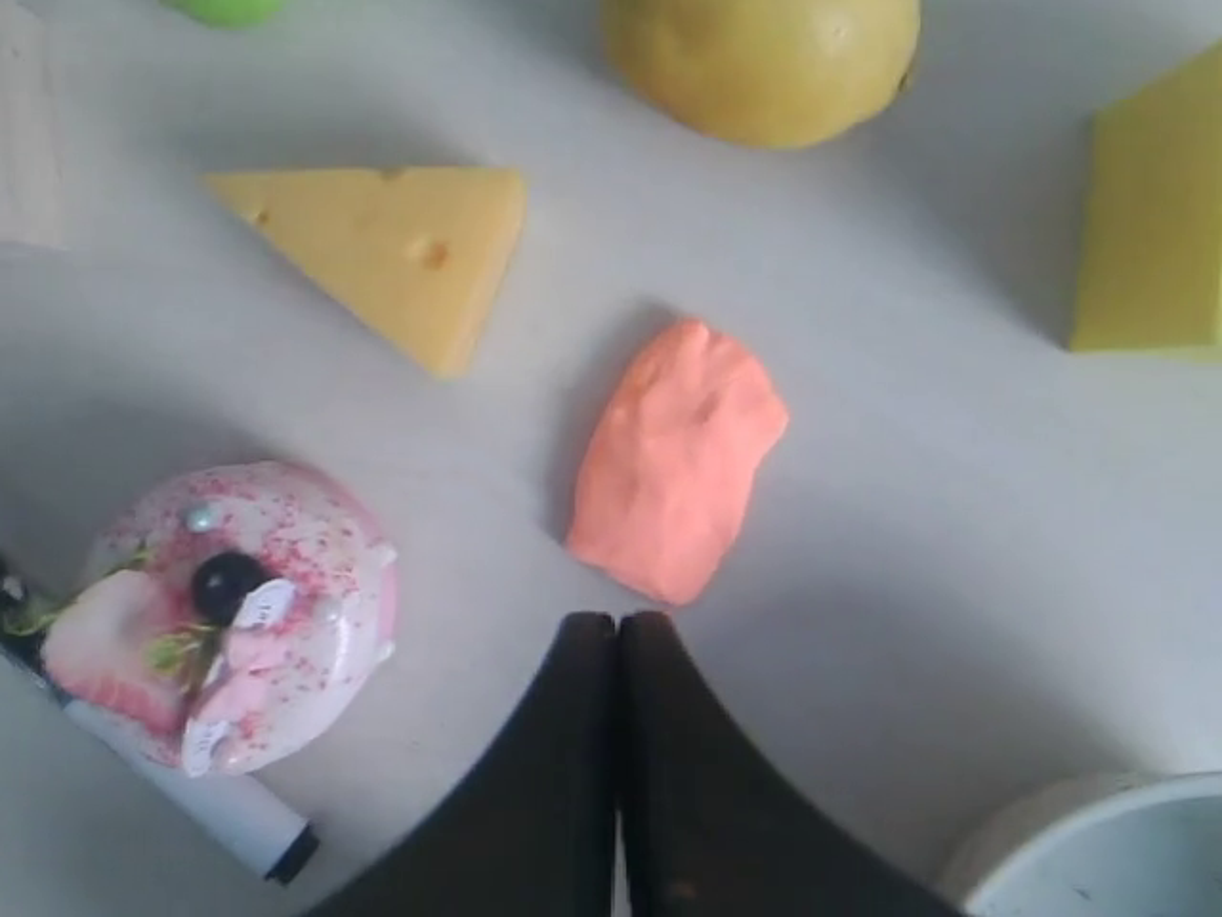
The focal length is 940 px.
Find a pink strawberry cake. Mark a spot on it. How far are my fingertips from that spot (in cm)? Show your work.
Where the fingertips would meet: pixel (621, 684), depth ≈ 12.0 cm
Pink strawberry cake: pixel (231, 619), depth ≈ 20.6 cm
Forward = object depth - fingertip depth = 20.6 - 12.0 = 8.6 cm
Right of the fingertips ≈ -8.3 cm
Down from the fingertips ≈ 1.0 cm
Distance = sqrt(forward^2 + right^2 + down^2) = sqrt(8.6^2 + (-8.3)^2 + 1.0^2) = 12.0 cm
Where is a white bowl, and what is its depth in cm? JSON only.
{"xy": [1117, 845], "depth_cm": 23.7}
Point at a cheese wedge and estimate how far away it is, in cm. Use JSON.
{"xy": [413, 247], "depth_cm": 22.5}
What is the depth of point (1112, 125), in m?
0.237
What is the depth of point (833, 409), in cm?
25.3
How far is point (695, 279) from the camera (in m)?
0.254
